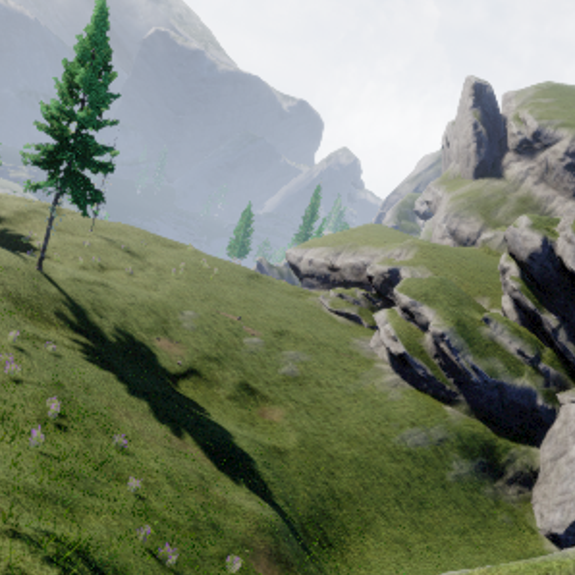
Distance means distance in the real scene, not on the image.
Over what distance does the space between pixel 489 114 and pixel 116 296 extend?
57562mm

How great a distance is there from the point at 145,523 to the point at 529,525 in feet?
80.5

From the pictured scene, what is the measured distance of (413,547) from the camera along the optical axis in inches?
1163

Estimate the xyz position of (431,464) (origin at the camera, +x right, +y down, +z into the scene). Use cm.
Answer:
(866, 1065, 3543)

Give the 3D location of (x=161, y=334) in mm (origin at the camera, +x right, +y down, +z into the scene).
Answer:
(-7649, 3123, 38143)

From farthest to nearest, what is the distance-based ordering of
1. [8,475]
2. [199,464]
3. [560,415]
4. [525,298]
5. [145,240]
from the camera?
[145,240], [525,298], [560,415], [199,464], [8,475]

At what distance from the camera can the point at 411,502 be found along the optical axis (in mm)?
32555

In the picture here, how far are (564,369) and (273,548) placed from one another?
27428 millimetres

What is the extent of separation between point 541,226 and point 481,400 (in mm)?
13966

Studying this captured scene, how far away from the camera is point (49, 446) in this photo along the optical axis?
68.0ft

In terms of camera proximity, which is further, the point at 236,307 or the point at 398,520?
the point at 236,307

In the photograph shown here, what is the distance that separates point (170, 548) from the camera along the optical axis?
17.7 meters

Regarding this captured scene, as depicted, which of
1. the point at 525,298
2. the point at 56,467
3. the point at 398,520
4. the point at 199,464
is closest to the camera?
the point at 56,467

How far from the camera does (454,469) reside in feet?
117

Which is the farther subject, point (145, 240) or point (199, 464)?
point (145, 240)

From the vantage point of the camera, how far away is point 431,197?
268 ft

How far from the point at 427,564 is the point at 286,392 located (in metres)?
13.8

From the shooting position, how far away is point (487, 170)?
7672cm

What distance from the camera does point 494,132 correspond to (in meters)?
80.6

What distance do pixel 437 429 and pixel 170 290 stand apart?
21.4 meters

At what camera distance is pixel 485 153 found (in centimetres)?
7636

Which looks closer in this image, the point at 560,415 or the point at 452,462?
the point at 452,462

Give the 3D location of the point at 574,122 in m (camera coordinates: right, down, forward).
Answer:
(32.42, -17.97, 72.04)
